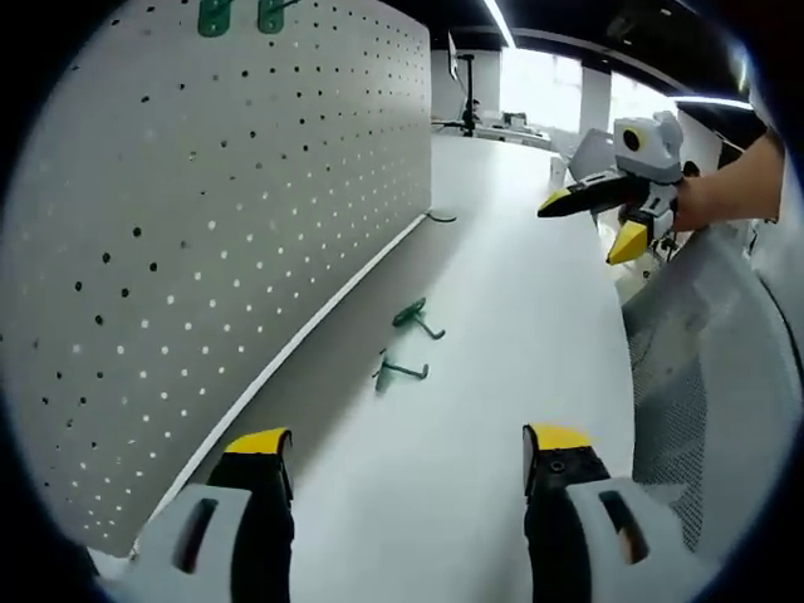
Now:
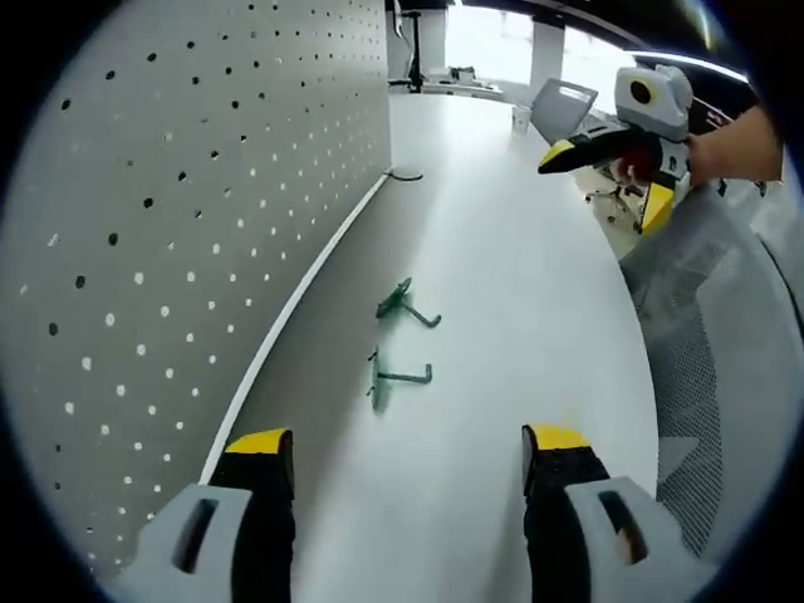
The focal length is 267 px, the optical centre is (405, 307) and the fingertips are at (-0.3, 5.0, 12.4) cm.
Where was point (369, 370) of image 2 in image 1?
[378, 363]
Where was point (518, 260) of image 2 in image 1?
[524, 294]
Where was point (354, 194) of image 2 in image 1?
[392, 228]
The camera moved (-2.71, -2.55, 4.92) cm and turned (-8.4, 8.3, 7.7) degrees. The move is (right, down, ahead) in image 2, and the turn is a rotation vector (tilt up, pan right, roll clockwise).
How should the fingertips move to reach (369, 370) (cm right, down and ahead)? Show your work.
Same point in image 1: (378, 363)
Lens distortion: small
Corrected for the turn = (378, 363) rotated by (8.4, -8.3, -7.7) degrees = (344, 330)
Parallax in y = 330 − 370 = -40 px
Pixels from centre = 330 − 307 = 23 px
Depth = (focal length × move down − pixels from centre × move ahead) / parallax = (267 × (-2.55) − 23 × 4.92) / (-40) = (-680.85 − 113.16) / (-40) = -794.01 / (-40) = 19.9 cm
Right of the camera ≈ -2.8 cm
Down from the camera ≈ 4.8 cm
Offset = (right, down, depth) − fingertips = (-2.8, 4.8, 19.9) − (-0.3, 5.0, 12.4) = (-2.5, -0.2, 7.5) cm
Between the fingers? no
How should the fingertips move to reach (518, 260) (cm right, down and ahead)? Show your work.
Same point in image 1: (524, 294)
Lens distortion: small
Corrected for the turn = (524, 294) rotated by (8.4, -8.3, -7.7) degrees = (477, 243)
Parallax in x = 477 − 518 = -41 px
Pixels from centre = 477 − 405 = 72 px
Depth = (focal length × move right − pixels from centre × move ahead) / parallax = (267 × (-2.71) − 72 × 4.92) / (-41) = (-723.57 − 354.24) / (-41) = -1077.81 / (-41) = 26.3 cm
Right of the camera ≈ 12.0 cm
Down from the camera ≈ -5.0 cm
Offset = (right, down, depth) − fingertips = (12.0, -5.0, 26.3) − (-0.3, 5.0, 12.4) = (12.3, -10.0, 13.9) cm
Between the fingers? no
